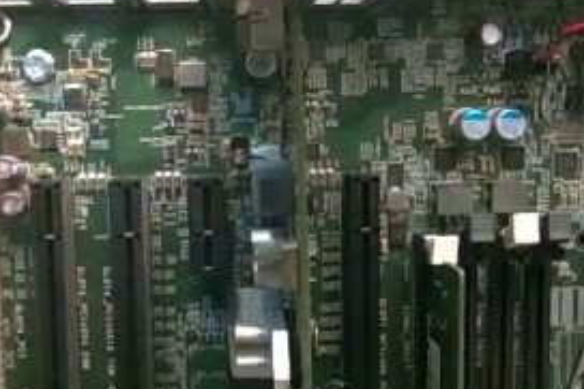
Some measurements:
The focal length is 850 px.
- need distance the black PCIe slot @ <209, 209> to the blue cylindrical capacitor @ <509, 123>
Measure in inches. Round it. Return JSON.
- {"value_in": 3}
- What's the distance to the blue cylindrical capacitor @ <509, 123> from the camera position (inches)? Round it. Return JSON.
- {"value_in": 9}
